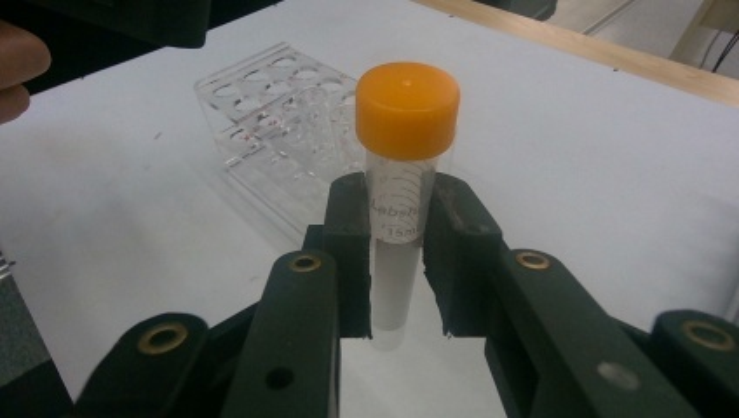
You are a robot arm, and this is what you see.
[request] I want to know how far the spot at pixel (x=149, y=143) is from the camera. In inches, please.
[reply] Somewhere near 12.7 inches.
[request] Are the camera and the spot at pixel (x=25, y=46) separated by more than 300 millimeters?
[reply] No
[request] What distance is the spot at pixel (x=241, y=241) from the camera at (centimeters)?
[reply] Maybe 25.3 centimeters.
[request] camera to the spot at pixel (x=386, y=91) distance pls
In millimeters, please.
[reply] The spot at pixel (x=386, y=91) sits about 65 millimeters away.
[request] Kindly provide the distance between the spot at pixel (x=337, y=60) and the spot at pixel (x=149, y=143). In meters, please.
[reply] 0.204 meters
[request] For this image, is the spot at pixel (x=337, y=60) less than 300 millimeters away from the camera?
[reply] No
